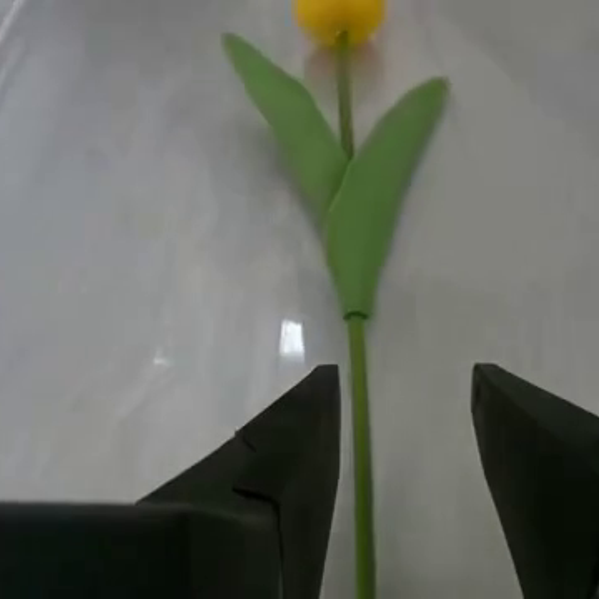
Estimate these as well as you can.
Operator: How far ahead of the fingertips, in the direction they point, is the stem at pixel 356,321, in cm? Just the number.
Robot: 4.7
